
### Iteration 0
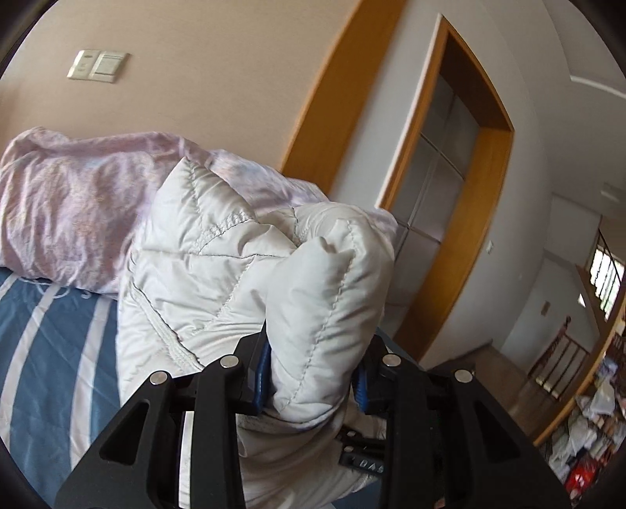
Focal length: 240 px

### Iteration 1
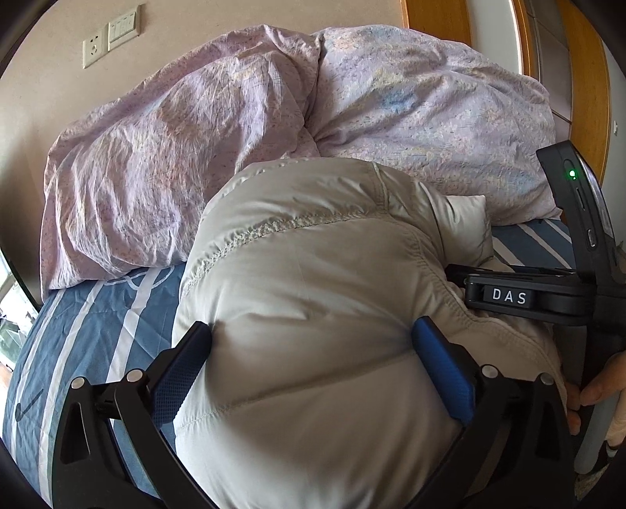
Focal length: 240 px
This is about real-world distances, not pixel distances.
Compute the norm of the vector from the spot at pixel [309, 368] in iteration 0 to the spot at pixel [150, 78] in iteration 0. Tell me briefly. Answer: Looks like 0.663 m.
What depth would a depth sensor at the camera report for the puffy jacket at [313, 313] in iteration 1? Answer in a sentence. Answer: The camera is 0.104 m from the puffy jacket at [313, 313] in iteration 1.
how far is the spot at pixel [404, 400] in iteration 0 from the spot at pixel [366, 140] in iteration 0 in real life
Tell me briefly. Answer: About 0.757 m.
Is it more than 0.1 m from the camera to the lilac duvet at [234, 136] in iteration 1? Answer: yes
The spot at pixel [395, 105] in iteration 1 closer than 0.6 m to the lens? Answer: yes
